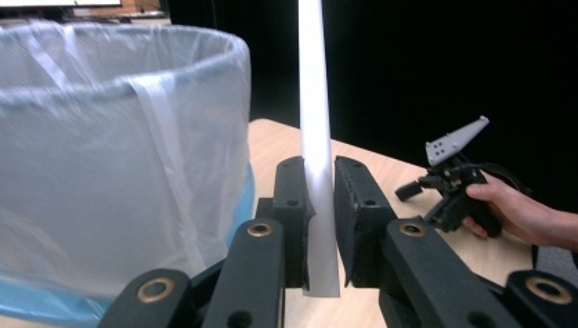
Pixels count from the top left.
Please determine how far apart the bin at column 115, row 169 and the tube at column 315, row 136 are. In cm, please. It comes to 11.5 centimeters.
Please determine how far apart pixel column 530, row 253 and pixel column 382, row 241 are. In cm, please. It comes to 48.1 centimeters.
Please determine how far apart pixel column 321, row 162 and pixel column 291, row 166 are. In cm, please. It comes to 1.3 centimeters.
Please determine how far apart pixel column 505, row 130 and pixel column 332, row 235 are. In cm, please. It comes to 121.9 centimeters.
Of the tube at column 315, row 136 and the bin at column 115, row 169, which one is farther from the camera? Probably the bin.
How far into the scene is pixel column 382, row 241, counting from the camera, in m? That's 0.075 meters.
